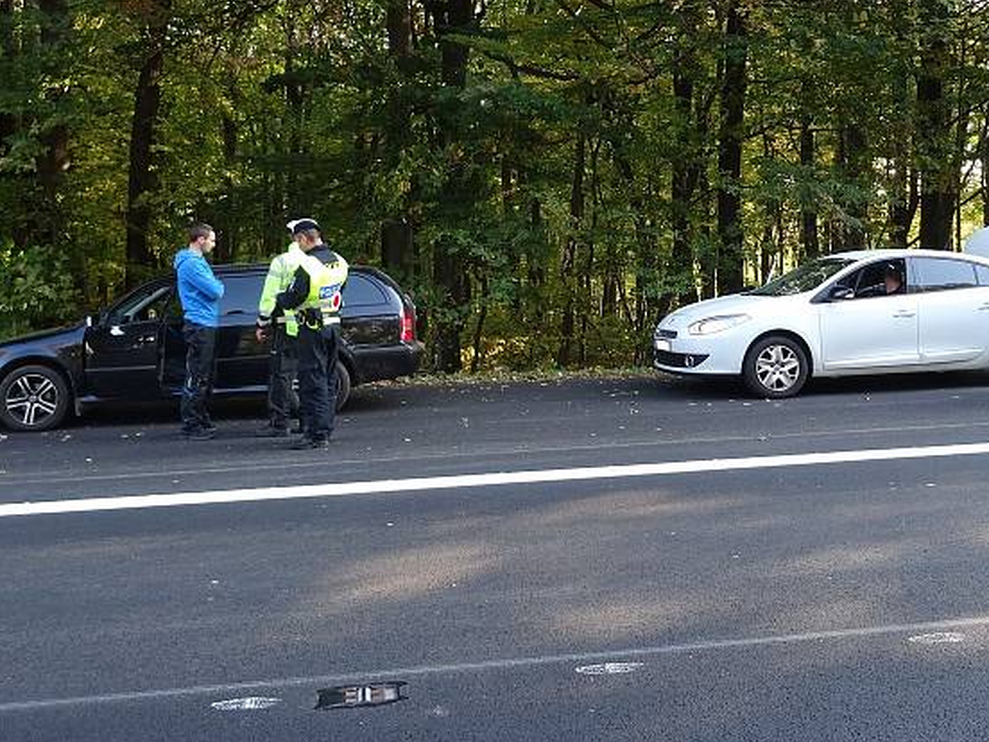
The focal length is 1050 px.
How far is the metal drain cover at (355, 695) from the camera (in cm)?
384.2
